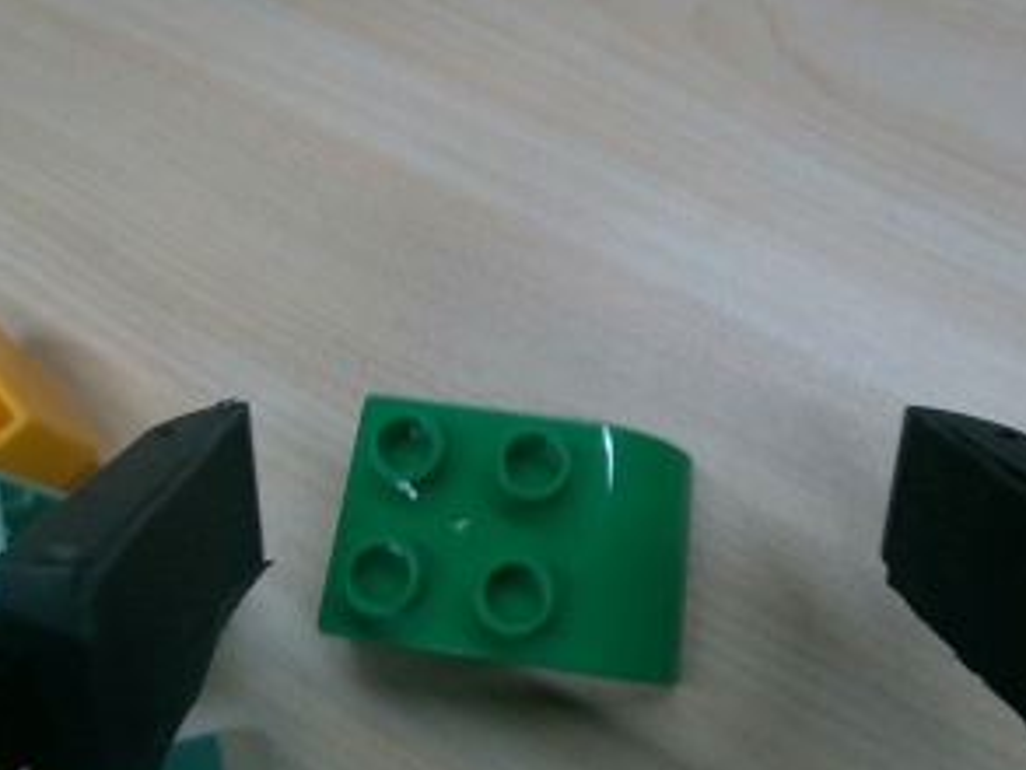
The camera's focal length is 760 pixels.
estimated width of the green four-stud brick at <509, 540>: 31 mm.
length estimate for the green four-stud brick at <509, 540>: 47 mm.
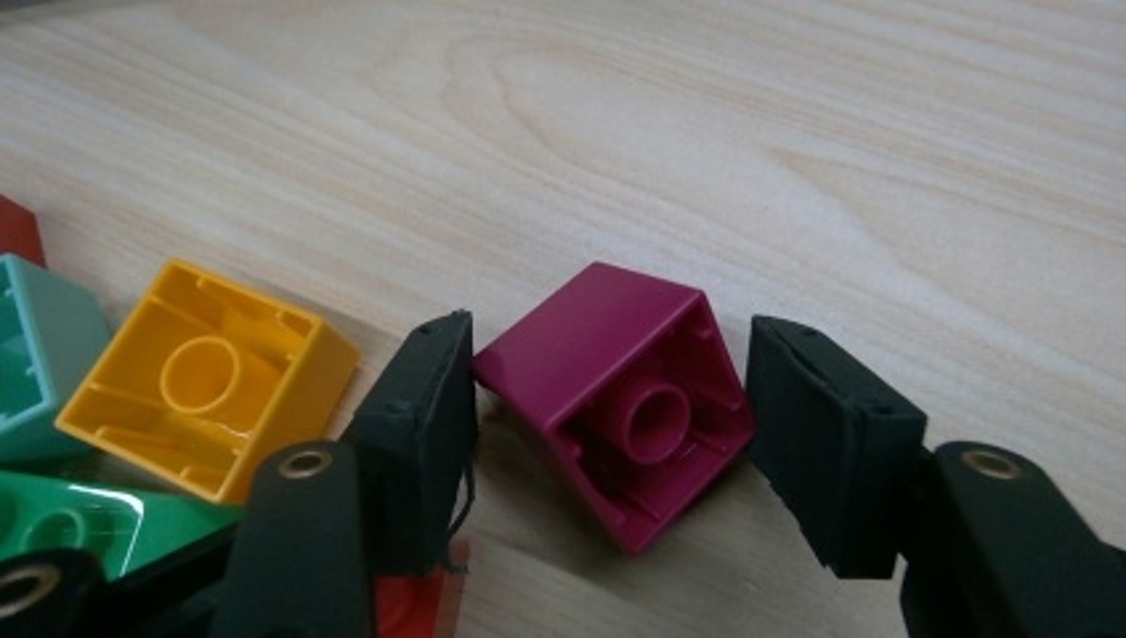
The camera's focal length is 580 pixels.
estimated width of the magenta brick at <598, 330>: 30 mm.
